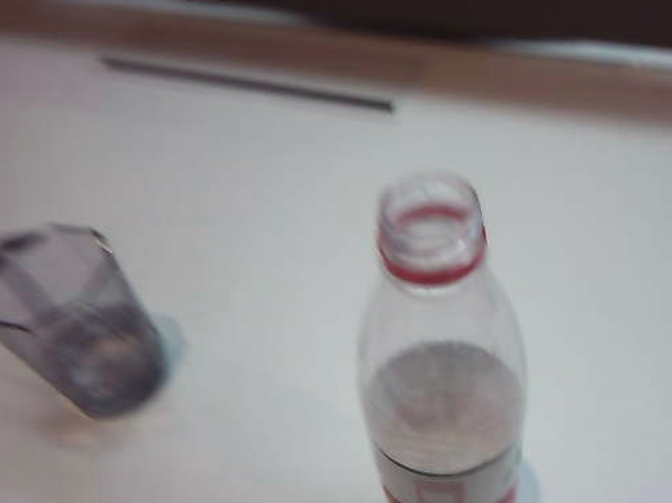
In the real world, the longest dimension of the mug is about 12.9 centimeters.
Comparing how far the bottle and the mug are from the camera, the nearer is the bottle.
